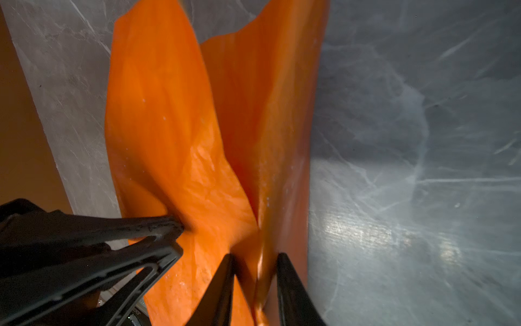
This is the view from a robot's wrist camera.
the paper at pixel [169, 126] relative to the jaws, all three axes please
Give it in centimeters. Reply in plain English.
It's 4.4 cm left, 6.0 cm up and 2.6 cm forward.
